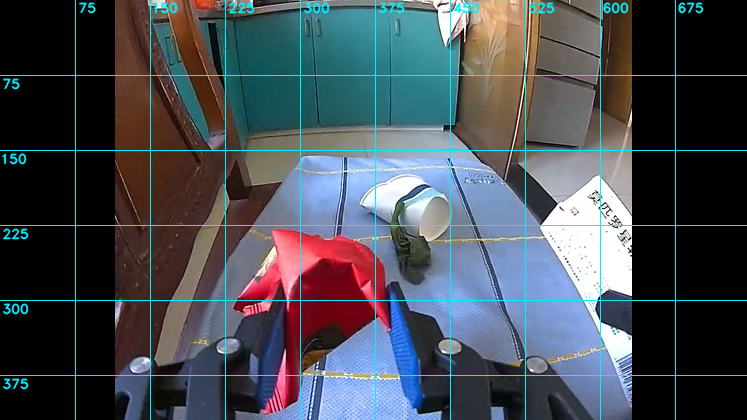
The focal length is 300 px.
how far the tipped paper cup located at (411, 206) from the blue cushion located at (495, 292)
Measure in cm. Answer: The tipped paper cup located at (411, 206) and the blue cushion located at (495, 292) are 12.2 cm apart.
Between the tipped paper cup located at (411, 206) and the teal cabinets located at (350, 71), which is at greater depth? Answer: In terms of distance to the camera, between the tipped paper cup located at (411, 206) and the teal cabinets located at (350, 71) the larger belongs to the teal cabinets.
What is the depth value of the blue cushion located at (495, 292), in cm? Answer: Judging by eye, the blue cushion located at (495, 292) is 26.4 cm from the camera.
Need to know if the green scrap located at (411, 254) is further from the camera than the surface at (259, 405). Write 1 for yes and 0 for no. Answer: 1
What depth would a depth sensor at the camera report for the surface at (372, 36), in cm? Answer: From the viewpoint of this photo, the surface at (372, 36) is 140.2 cm away.
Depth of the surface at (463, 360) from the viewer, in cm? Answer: The distance from the camera to the surface at (463, 360) is 7.2 cm.
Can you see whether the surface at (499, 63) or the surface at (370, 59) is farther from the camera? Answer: Of the surface at (499, 63) and the surface at (370, 59), the one with the larger depth is the surface at (370, 59).
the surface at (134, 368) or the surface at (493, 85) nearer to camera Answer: Depth-wise, of the surface at (134, 368) and the surface at (493, 85), the nearer is the surface at (134, 368).
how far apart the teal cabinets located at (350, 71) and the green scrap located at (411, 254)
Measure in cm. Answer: Measured in 3D, the distance from the teal cabinets located at (350, 71) to the green scrap located at (411, 254) is 147.5 cm.
